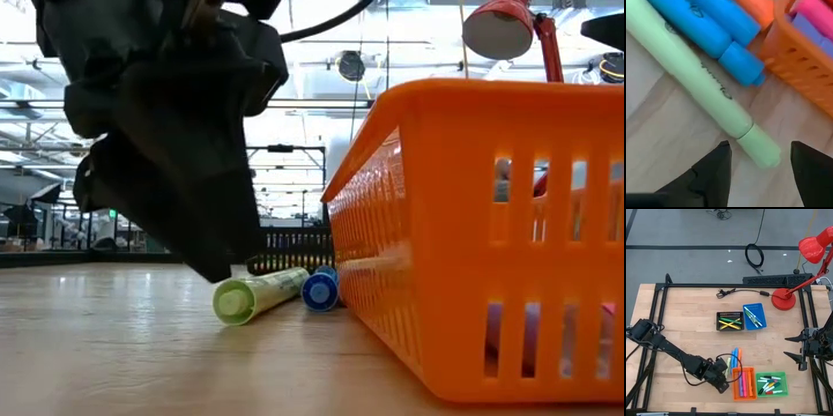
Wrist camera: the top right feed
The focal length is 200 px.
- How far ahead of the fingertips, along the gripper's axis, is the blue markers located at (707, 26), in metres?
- 0.023 m.
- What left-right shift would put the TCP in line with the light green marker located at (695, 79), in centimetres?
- 3.5 cm left.
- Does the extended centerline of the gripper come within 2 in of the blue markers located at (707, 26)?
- Nope.
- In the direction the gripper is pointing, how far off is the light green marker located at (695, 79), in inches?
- 0.5 in.
